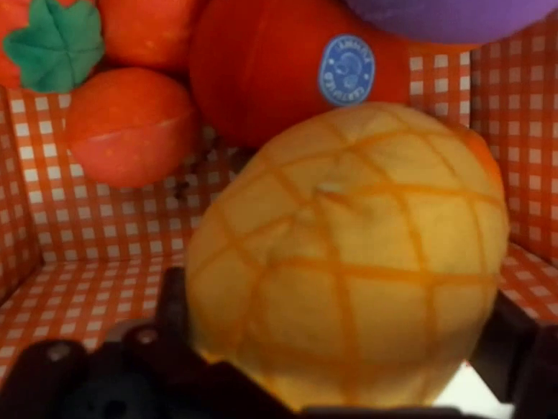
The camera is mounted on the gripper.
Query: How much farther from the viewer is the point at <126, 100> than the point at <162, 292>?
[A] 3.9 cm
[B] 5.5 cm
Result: [B] 5.5 cm
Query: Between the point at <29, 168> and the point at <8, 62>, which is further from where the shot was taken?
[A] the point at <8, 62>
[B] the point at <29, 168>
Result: [B] the point at <29, 168>
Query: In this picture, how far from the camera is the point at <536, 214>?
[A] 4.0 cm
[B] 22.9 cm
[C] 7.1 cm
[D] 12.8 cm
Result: [B] 22.9 cm
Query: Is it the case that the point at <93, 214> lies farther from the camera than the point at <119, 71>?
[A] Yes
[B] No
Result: [A] Yes
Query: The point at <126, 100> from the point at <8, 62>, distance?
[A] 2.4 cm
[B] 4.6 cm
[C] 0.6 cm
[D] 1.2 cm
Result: [B] 4.6 cm
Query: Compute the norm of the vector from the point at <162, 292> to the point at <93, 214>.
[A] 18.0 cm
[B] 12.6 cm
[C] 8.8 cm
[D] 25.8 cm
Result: [B] 12.6 cm
